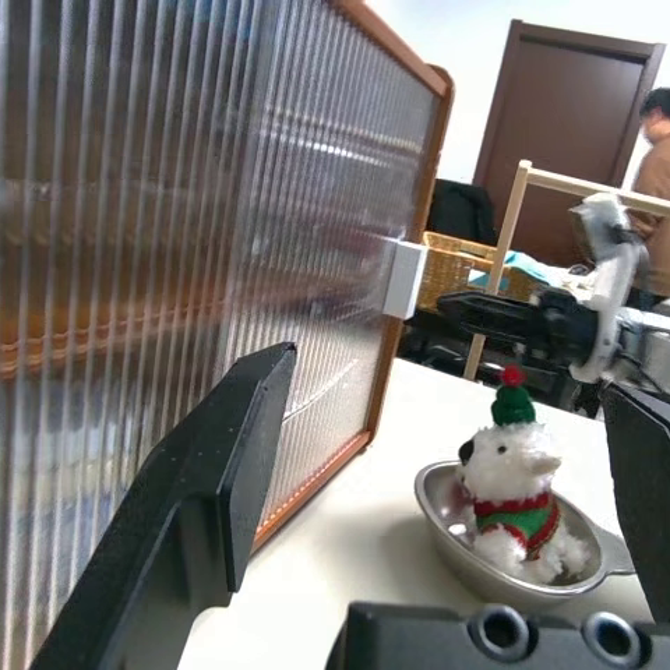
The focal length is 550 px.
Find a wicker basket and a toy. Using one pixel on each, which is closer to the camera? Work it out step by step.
Wicker basket: pixel (454, 268), depth ≈ 109.6 cm
Toy: pixel (507, 464), depth ≈ 36.3 cm
Depths: 36.3 < 109.6
Closer: toy
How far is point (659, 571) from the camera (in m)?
0.085
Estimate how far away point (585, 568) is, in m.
0.368
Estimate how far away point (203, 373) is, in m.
0.246
